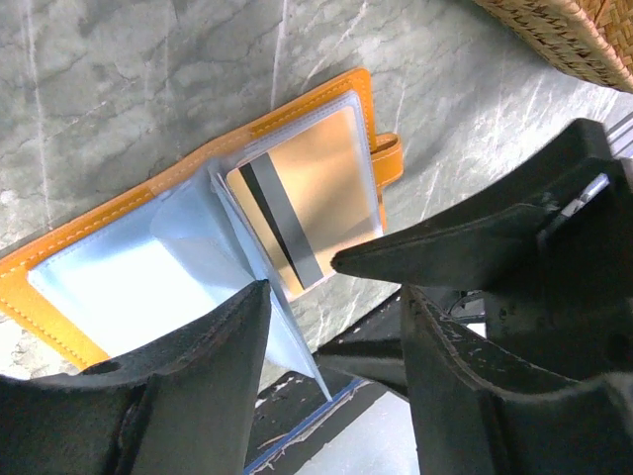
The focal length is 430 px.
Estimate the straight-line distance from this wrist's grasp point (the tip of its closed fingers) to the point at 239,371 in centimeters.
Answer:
5.3

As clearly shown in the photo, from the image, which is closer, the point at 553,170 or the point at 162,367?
the point at 162,367

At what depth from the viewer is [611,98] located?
0.38 metres

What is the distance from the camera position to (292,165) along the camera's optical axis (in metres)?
0.18

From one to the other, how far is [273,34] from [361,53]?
45 mm

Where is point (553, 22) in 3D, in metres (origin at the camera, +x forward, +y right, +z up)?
(0.175, 0.102, 0.093)

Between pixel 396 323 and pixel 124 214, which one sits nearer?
pixel 124 214

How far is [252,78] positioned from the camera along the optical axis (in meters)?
0.16

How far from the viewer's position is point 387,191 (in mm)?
243

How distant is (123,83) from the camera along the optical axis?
0.14 meters

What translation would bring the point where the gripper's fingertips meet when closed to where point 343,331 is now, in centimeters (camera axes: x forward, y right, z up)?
(14.0, 1.2, -4.5)

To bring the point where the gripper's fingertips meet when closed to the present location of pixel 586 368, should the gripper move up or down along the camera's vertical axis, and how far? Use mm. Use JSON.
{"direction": "down", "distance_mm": 17}

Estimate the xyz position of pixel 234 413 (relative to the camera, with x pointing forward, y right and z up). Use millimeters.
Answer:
(101, -19, -41)

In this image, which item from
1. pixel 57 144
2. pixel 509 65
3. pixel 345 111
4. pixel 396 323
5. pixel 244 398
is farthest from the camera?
pixel 396 323

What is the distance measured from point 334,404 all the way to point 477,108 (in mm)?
235

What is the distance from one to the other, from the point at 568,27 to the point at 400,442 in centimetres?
45.6

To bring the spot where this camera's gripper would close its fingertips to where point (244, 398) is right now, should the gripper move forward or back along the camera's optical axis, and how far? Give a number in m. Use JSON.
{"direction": "back", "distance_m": 0.039}

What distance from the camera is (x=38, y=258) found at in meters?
0.15

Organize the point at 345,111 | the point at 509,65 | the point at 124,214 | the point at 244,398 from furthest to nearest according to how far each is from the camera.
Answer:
the point at 509,65 > the point at 345,111 > the point at 124,214 > the point at 244,398

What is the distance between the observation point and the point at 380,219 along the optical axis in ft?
0.75

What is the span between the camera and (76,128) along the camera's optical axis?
0.442 feet

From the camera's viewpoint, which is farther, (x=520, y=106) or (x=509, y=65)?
(x=520, y=106)

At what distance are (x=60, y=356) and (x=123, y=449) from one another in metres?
0.13

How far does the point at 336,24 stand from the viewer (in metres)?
0.17

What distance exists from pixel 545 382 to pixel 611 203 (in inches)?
3.92

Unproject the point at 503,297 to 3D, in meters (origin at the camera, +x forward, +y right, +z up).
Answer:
(0.184, 0.084, -0.027)
